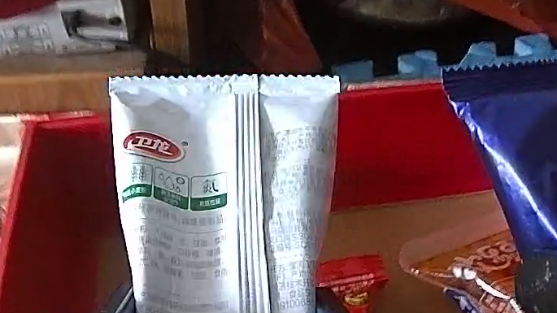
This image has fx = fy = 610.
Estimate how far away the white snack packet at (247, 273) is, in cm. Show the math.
Physical size ≈ 4.2 cm
Edge pixels: (131, 273), (313, 273)
Size in the image = 313 − 131 = 182 px
Distance from the camera = focal length × physical size / size in the image = 610 × 4.2 / 182 = 14.1 cm
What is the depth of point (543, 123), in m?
0.150
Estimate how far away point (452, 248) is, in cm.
27.5
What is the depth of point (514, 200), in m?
0.142
